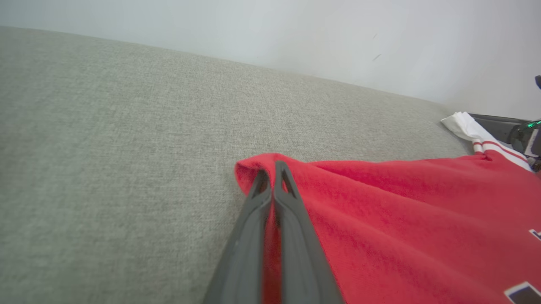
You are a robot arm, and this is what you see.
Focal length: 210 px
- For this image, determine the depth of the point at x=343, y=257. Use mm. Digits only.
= 91
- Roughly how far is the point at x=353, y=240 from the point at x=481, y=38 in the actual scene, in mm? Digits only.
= 596
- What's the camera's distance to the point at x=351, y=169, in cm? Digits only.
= 13.1
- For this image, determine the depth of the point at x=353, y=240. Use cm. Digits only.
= 9.5
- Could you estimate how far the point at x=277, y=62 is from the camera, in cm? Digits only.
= 38.3
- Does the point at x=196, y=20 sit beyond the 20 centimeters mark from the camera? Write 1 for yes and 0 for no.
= 1
